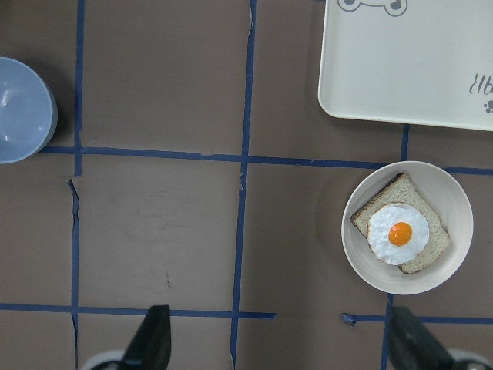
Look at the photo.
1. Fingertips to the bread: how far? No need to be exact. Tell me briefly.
The Euclidean distance from the gripper fingertips to the bread is 42 cm.
